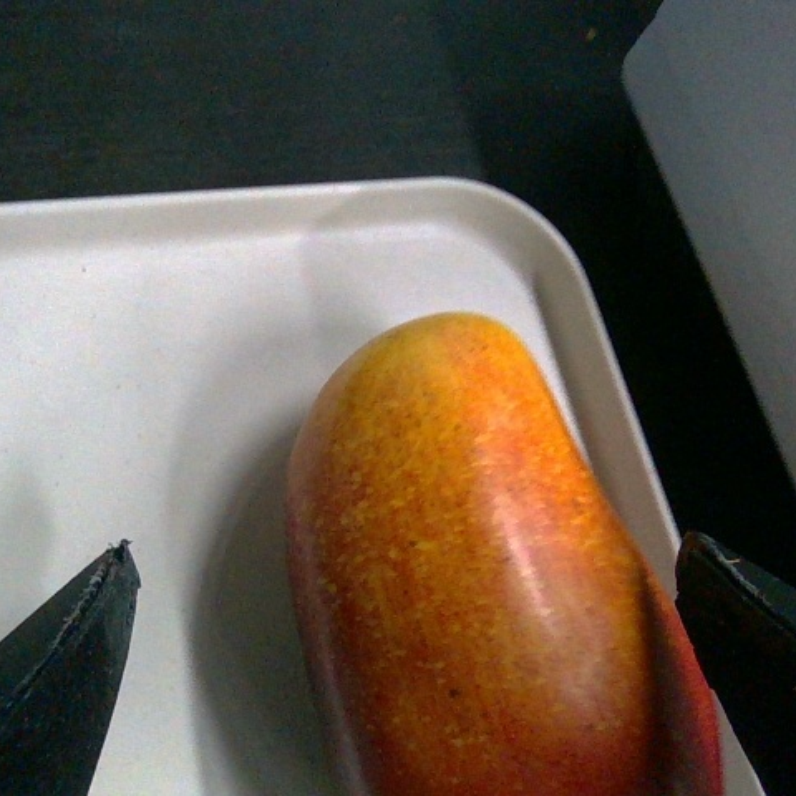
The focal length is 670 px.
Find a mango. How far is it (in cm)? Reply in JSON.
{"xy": [495, 496], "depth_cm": 9.2}
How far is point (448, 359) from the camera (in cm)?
10.2
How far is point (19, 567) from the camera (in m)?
0.133
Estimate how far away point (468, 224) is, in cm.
17.5
